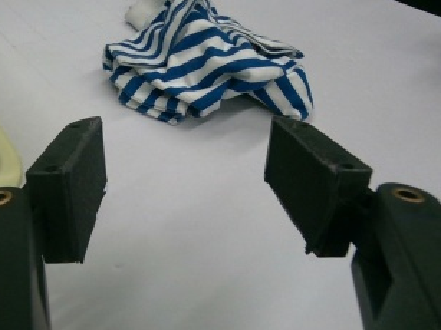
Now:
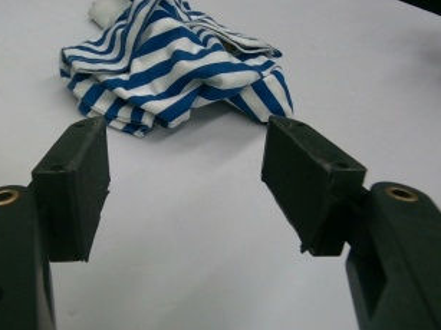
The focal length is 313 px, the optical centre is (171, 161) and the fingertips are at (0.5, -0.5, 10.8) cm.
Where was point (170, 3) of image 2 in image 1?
[203, 7]
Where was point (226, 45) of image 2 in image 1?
[253, 45]
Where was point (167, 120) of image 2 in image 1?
[199, 109]
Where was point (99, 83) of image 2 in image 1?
[139, 76]
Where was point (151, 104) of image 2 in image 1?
[186, 94]
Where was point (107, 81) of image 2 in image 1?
[146, 73]
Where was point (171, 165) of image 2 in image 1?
[202, 150]
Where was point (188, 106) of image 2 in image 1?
[219, 97]
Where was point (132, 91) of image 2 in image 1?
[168, 83]
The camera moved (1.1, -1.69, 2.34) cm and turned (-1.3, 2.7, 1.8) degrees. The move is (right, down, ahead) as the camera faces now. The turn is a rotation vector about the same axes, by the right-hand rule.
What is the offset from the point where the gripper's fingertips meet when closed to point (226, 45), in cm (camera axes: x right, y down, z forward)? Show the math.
Same point in image 1: (253, 45)
Lens distortion: small
Without the rotation = (253, 45) rotated by (1.3, -2.7, -1.8) degrees = (234, 36)
Disparity in y = 36 − 45 = -9 px, too small to triangulate
Depth ≈ 27.0 cm
Right of the camera = (x − centre x) × depth ÷ focal length = (226 − 171) × 27.0 ÷ 313 = 4.7 cm
Down from the camera = (y − centre y) × depth ÷ focal length = (45 − 161) × 27.0 ÷ 313 = -10.0 cm
From the fingertips = (right, down, depth) − fingertips = (4.7, -10.0, 27.0) − (0.5, -0.5, 10.8) = (4.2, -9.5, 16.2) cm
Between the fingers? no
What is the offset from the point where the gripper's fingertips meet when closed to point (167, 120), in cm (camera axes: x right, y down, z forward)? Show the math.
Same point in image 1: (199, 109)
Lens distortion: small
Without the rotation = (199, 109) rotated by (1.3, -2.7, -1.8) degrees = (183, 101)
Disparity in y = 101 − 120 = -19 px
Pixels from centre = 101 − 161 = -60 px
Depth = (focal length × move down − pixels from centre × move ahead) ÷ disparity = (313 × (-1.69) − (-60) × 2.34) ÷ (-19) = (-528.97 − (-140.4)) ÷ (-19) = -388.57 ÷ (-19) = 20.5 cm
Right of the camera = (x − centre x) × depth ÷ focal length = (167 − 171) × 20.5 ÷ 313 = -0.3 cm
Down from the camera = (y − centre y) × depth ÷ focal length = (120 − 161) × 20.5 ÷ 313 = -2.7 cm
From the fingertips = (right, down, depth) − fingertips = (-0.3, -2.7, 20.5) − (0.5, -0.5, 10.8) = (-0.8, -2.2, 9.7) cm
Between the fingers? no
